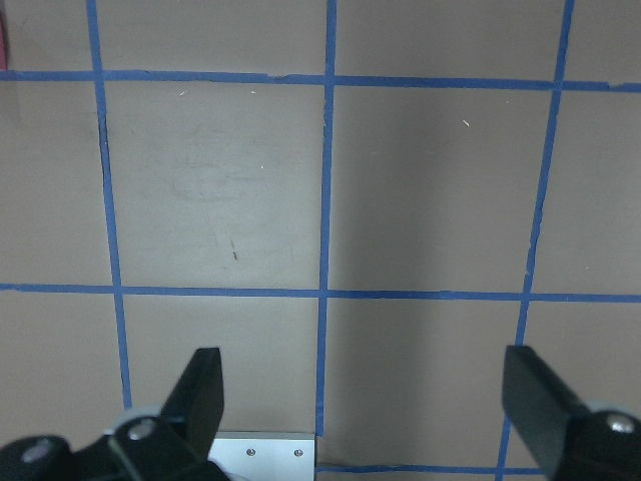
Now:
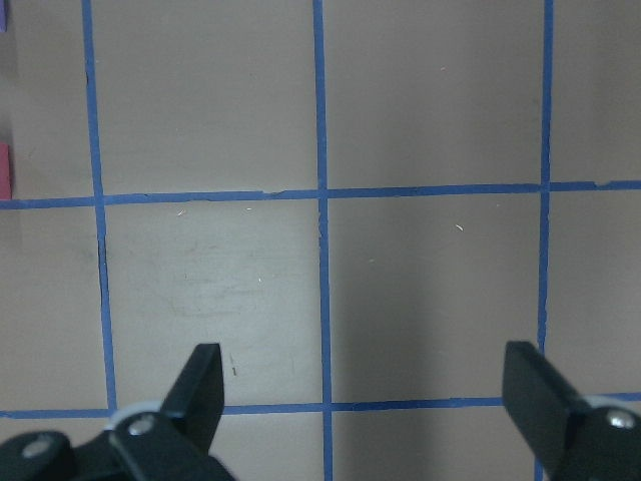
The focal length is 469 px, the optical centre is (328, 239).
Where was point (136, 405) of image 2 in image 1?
[140, 283]
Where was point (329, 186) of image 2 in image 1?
[336, 72]
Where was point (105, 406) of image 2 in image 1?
[110, 283]
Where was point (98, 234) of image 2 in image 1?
[98, 112]
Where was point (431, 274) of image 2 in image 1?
[433, 169]
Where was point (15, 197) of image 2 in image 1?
[11, 68]
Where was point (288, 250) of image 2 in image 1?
[292, 137]
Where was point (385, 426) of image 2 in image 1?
[377, 314]
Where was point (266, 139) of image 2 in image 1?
[273, 17]
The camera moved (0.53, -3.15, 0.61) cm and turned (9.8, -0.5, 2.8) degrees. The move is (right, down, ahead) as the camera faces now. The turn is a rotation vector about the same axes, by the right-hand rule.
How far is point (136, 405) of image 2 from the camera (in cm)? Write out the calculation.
Same point in image 1: (140, 283)
Lens distortion: small
Without the rotation = (140, 283) rotated by (-9.8, 0.5, -2.8) degrees = (143, 375)
Shift in y = 375 - 405 = -30 px
Pixels from centre = 375 - 239 = 136 px
Depth = (focal length × move down - pixels from centre × move ahead) / shift = (469 × (-3.15) - 136 × 0.61) / (-30) = (-1477.35 - 82.96) / (-30) = -1560.31 / (-30) = 52.0 cm
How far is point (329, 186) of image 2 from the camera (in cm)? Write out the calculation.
Same point in image 1: (336, 72)
Lens distortion: small
Without the rotation = (336, 72) rotated by (-9.8, 0.5, -2.8) degrees = (334, 158)
Shift in y = 158 - 186 = -28 px
Pixels from centre = 158 - 239 = -81 px
Depth = (focal length × move down - pixels from centre × move ahead) / shift = (469 × (-3.15) - (-81) × 0.61) / (-28) = (-1477.35 - (-49.41)) / (-28) = -1427.94 / (-28) = 51.0 cm
